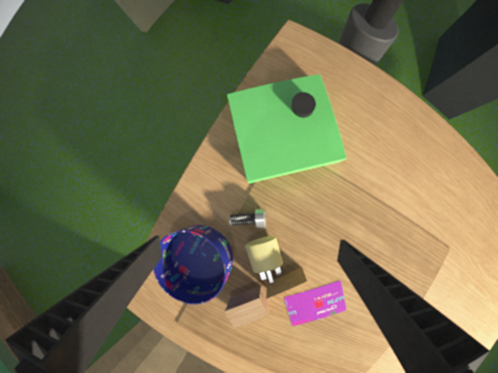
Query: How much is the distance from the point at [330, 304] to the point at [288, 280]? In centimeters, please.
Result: 9
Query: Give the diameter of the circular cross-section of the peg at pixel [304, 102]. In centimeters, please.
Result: 3
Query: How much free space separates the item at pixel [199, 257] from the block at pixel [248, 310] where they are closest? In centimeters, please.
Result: 3
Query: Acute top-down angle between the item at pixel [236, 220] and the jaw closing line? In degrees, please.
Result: 5
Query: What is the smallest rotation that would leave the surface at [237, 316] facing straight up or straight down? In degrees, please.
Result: 0
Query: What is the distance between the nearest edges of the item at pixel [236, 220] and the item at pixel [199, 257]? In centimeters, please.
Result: 2
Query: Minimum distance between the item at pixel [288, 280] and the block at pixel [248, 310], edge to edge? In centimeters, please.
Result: 1
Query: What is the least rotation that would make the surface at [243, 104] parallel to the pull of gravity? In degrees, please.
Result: 90
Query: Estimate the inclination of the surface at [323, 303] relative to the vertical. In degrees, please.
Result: 90
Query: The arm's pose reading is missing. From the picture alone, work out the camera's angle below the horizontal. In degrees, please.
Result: 84
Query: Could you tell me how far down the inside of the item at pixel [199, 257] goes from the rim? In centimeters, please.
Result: 6
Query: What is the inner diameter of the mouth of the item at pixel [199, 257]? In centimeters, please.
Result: 9
